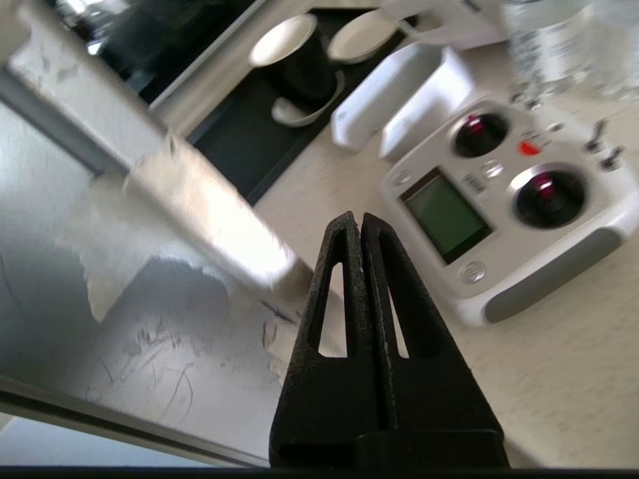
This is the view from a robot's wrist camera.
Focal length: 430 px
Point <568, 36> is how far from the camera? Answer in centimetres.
Measured from the camera, point <568, 36> is 37.3 centimetres away.
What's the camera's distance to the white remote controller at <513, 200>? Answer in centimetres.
The white remote controller at <513, 200> has a depth from the camera of 32.4 centimetres.
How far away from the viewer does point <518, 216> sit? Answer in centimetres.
Point <518, 216> appears at a camera distance of 31.6 centimetres.
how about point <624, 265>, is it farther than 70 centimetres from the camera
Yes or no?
No
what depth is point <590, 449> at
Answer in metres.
Along the camera's viewing axis, point <590, 449> is 0.265 metres out.
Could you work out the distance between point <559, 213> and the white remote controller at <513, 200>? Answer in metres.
The vector from point <559, 213> to the white remote controller at <513, 200> has a length of 0.034 metres.
